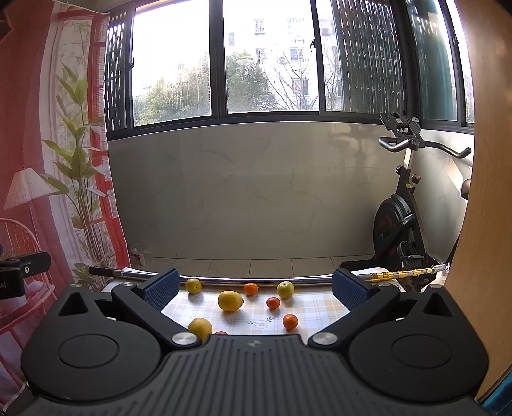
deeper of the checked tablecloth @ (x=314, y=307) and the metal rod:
the metal rod
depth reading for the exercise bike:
1114 mm
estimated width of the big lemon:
65 mm
